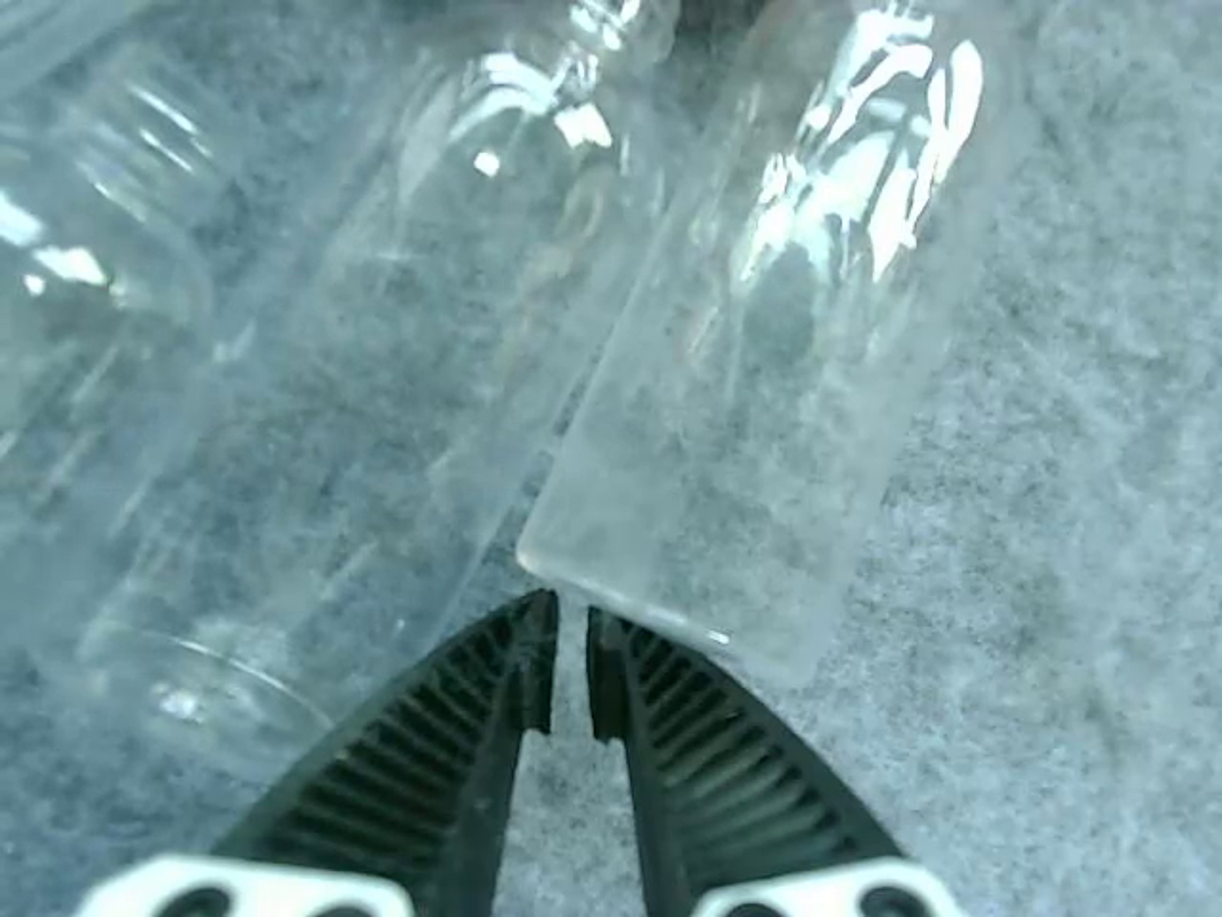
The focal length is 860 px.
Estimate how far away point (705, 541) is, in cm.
13.5
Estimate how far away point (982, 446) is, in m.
0.14
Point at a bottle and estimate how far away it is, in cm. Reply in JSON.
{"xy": [711, 497], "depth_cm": 13.5}
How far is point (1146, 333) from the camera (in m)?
0.15
